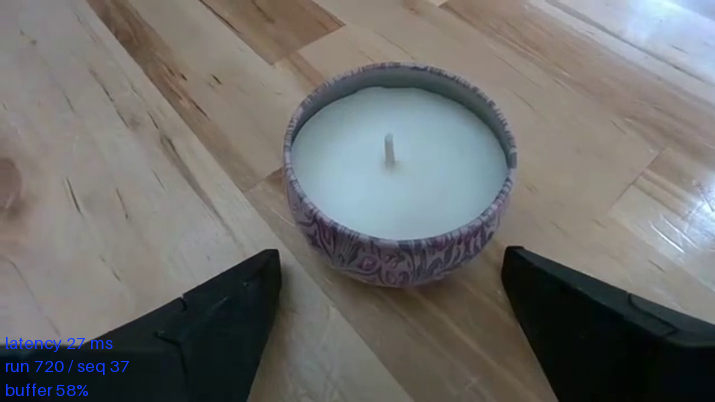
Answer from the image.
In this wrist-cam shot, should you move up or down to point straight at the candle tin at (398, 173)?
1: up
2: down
1
